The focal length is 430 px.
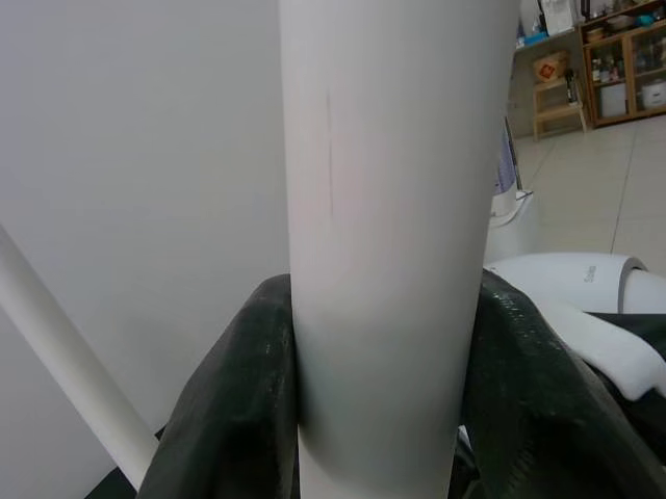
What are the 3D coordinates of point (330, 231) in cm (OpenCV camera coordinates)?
(-0.1, -0.3, 6.2)

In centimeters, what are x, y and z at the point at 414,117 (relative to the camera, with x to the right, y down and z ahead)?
(1.0, -1.8, 5.6)

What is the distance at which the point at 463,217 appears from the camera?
0.200ft

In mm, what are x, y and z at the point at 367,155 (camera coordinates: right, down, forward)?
(4, -14, 58)

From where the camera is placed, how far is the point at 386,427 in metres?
0.071

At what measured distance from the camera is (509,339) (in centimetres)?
6.4

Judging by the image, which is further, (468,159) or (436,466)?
(436,466)

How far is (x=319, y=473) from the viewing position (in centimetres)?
7.9

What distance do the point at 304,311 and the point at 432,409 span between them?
28 mm

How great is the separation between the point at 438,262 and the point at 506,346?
17mm

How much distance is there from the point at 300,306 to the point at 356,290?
0.012 meters

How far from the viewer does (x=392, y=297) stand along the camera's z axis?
0.062 m

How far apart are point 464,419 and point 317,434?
28 mm

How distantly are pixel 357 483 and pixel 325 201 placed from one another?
53mm

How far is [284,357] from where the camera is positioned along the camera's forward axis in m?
0.063

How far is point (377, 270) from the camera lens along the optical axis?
0.200ft

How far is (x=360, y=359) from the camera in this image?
0.066 meters

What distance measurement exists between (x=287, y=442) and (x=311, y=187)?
0.127 feet

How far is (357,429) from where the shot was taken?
72mm

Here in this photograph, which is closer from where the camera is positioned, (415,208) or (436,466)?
(415,208)
